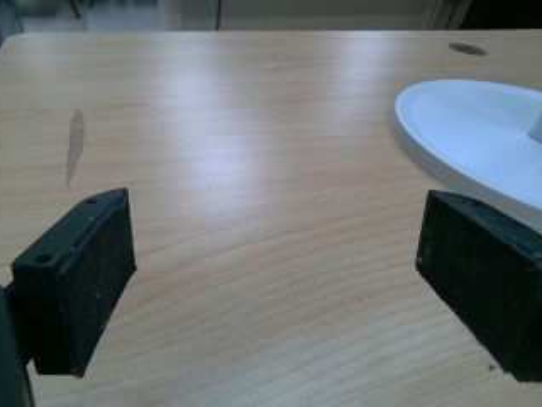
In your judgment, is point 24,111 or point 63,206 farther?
point 24,111

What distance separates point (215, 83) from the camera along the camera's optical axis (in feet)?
1.04

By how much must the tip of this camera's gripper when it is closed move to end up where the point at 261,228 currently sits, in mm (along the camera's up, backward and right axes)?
(-10, -75, -5)

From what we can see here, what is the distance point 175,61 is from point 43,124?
0.15 m

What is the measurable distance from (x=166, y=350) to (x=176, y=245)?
5.2cm

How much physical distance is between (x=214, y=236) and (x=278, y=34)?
0.36 metres

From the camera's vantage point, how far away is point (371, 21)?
1.71m

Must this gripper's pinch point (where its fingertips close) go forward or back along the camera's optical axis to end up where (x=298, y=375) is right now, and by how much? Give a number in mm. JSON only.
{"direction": "forward", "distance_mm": 19}

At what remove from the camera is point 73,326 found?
0.07 meters

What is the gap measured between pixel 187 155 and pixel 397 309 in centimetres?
14.7

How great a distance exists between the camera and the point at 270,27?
61.04 inches

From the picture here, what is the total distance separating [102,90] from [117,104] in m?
0.03

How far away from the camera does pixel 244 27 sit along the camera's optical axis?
1501mm

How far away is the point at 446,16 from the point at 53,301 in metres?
1.97

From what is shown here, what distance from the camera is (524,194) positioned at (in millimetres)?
220

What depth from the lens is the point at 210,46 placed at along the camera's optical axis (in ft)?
1.30

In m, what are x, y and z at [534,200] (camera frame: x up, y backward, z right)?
(0.001, -0.215, 0.145)

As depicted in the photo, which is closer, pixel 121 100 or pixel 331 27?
pixel 121 100

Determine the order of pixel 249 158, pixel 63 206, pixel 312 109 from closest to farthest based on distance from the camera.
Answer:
1. pixel 63 206
2. pixel 249 158
3. pixel 312 109

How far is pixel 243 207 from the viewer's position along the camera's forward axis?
196 millimetres

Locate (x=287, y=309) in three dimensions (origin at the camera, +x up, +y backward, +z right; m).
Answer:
(-0.043, -0.151, 0.006)

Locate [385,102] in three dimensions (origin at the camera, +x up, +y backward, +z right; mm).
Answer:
(88, -330, 99)

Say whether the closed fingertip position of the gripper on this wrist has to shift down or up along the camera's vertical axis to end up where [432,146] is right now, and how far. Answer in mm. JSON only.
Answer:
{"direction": "up", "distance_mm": 39}

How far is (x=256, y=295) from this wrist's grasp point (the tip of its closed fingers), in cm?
5.6

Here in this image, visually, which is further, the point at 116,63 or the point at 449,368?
the point at 116,63

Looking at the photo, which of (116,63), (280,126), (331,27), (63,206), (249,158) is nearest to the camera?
(63,206)

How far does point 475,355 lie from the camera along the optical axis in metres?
0.15
